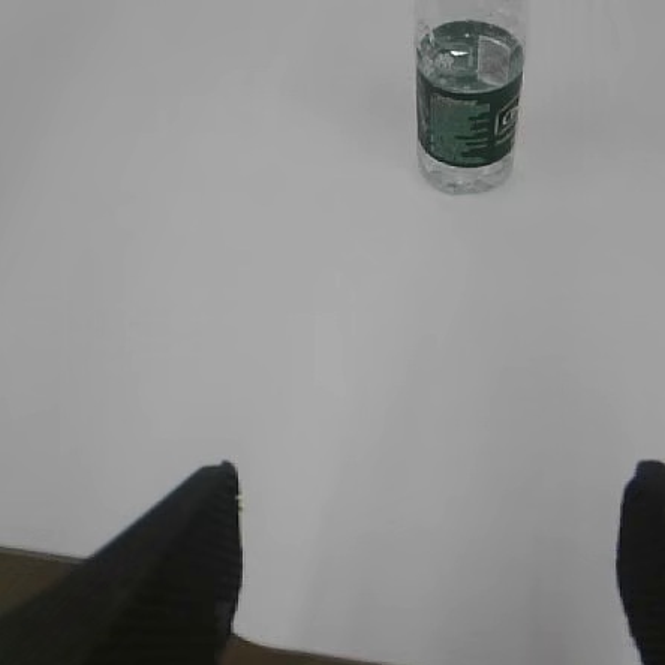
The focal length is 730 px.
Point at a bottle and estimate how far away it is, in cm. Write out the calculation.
Location: (471, 108)
Opposite edges: (415, 97), (520, 97)
Span in pixels = 520 − 415 = 105 px
Physical span ≈ 5.7 cm
Depth = focal length × physical span ÷ span in pixels = 730 × 5.7 ÷ 105 = 39.6 cm
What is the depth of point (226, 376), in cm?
38.4
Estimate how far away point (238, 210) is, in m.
0.440
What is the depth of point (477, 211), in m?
0.439
